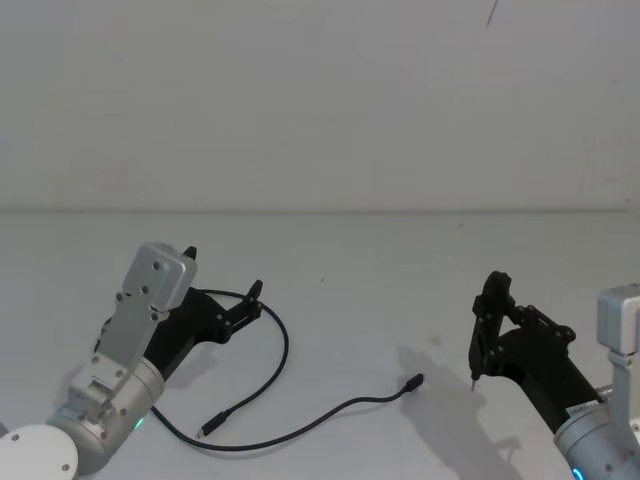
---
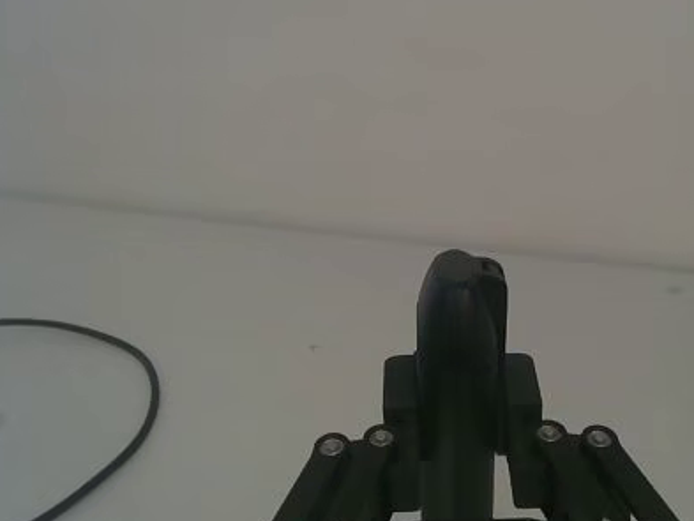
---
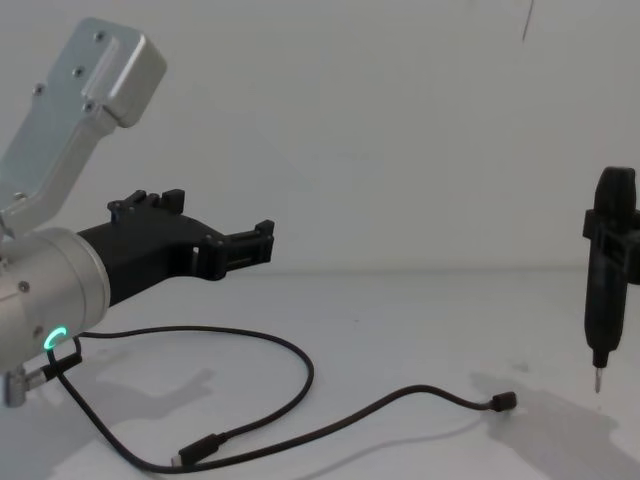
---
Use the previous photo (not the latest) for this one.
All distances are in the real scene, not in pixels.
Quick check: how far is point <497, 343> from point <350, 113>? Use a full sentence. Point <497, 343> and point <350, 113> are 432 mm apart.
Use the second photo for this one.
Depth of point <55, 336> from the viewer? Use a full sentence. Along the camera's viewing axis, point <55, 336> is 480 mm out.
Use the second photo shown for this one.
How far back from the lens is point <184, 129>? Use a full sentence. Looking through the camera, point <184, 129> is about 611 mm away.
